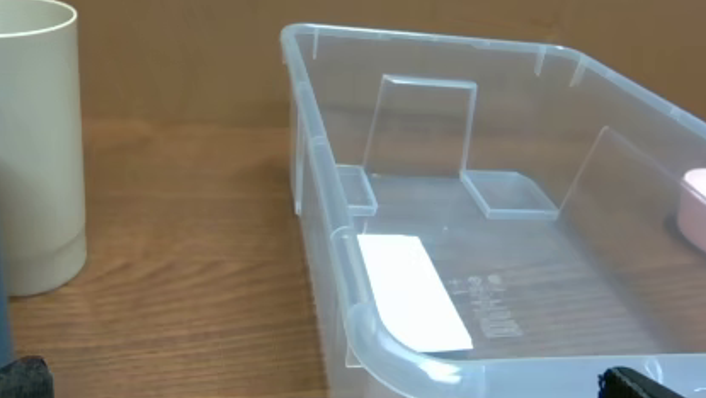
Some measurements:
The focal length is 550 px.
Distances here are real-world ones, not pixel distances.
Q: what is distance between pixel column 228, row 232 and pixel column 254, row 339
Reply in plain English.
A: Roughly 11.7 centimeters.
Q: what is distance between pixel column 230, row 218 and pixel column 51, row 262
Reply in plain English.
A: Roughly 14.2 centimeters.
Q: what is distance between pixel column 235, row 278 and pixel column 0, row 142
Reply in plain English.
A: Roughly 16.8 centimeters.
Q: closest to cam between pixel column 0, row 142 and pixel column 228, row 232? Reply in plain English.
A: Pixel column 0, row 142 sits closer.
Q: What's the depth to pixel column 230, row 218? Reply in plain English.
A: It's 44.4 centimeters away.
Q: Give me the depth of pixel column 254, row 339. Reply in plain English.
A: 33.5 centimeters.
Q: What's the camera's distance to pixel column 235, row 278? Reply in plain English.
A: I'd estimate 38.1 centimeters.
